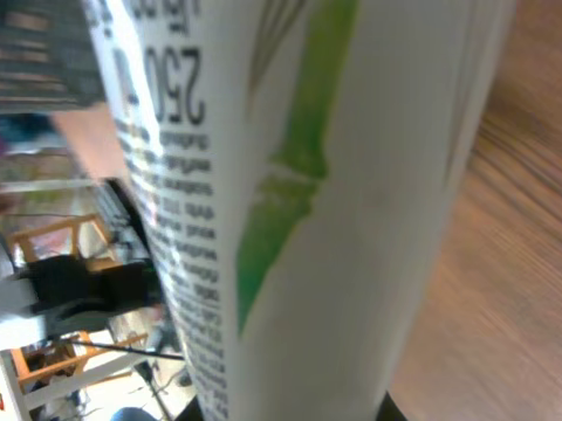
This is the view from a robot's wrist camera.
Question: Camera distance of the spot at pixel (515, 335) in cm? A rough figure will do.
Answer: 25 centimetres

Question: Find the distance between the spot at pixel (543, 183) and the camera. I need it in cm. A rough figure will do.
Answer: 23 centimetres

Question: Am I right that the spot at pixel (557, 124) is closer to the camera than the spot at pixel (93, 116), or not? (Y/N)
Answer: Y

Question: Order the spot at pixel (471, 260) and the spot at pixel (29, 401) by distance to the camera: which is closest?
Answer: the spot at pixel (471, 260)

Question: What is the distance between the spot at pixel (93, 130) and the spot at pixel (557, 124), measured point to point in cm? A rough figure will do.
Answer: 68 centimetres

